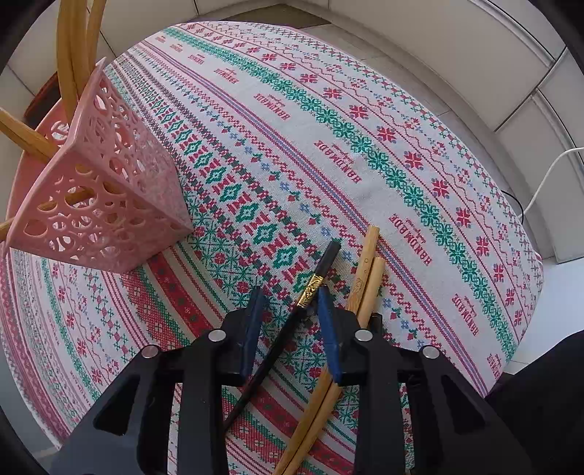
Can you tell how far the surface at [208, 163] is from the camera in millimeters? Reply in plain English.
Roughly 144 millimeters.

In this photo, does the surface at [414, 341] lie less than 65 millimeters from the point the shot was taken from? (yes/no)
No.

Identify whichever of the surface at [112, 212] and the surface at [293, 382] lies farther from the camera. Reply in plain English.
The surface at [293, 382] is further away.

I want to know how far the surface at [313, 418] is from the camera. Measure in millimeters. Reply in plain English.
Looks like 102 millimeters.

Looking at this photo, what's the depth of the surface at [245, 349] in millimeters? Reply in plain English.
Roughly 74 millimeters from the viewpoint.

What depth does the camera see the surface at [134, 337] at in millimeters? Reply in plain English.
That's 118 millimeters.

